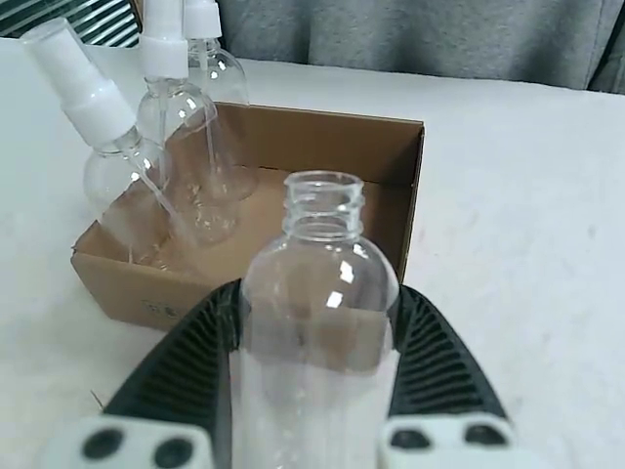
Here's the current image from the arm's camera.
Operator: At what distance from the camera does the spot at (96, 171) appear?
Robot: around 17.4cm
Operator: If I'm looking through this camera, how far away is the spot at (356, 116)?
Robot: around 27.2cm
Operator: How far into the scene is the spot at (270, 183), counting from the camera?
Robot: around 31.6cm
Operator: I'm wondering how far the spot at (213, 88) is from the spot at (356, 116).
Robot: around 8.7cm
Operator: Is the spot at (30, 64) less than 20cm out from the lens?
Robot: no
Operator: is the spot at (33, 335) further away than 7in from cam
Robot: yes
